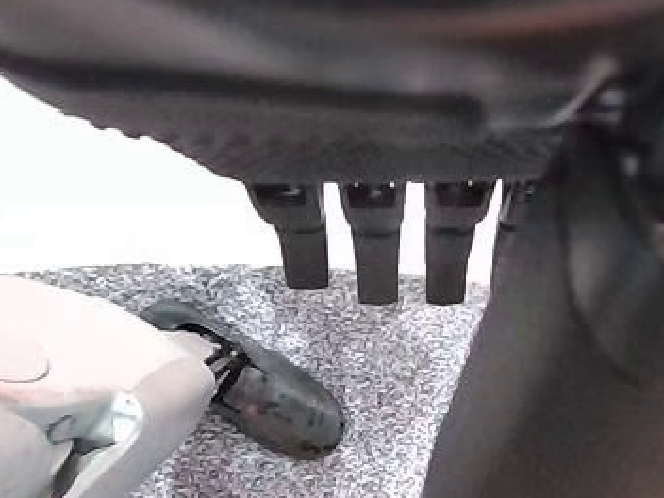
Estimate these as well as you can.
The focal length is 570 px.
- camera range to the surface at [178, 302]: 50 cm.
- the surface at [591, 283] depth (from camera): 5 cm.
- sensor-to-surface at [374, 168] distance: 10 cm.
- the surface at [470, 444] depth from viewpoint: 7 cm.
- viewer distance to the surface at [40, 357]: 20 cm.
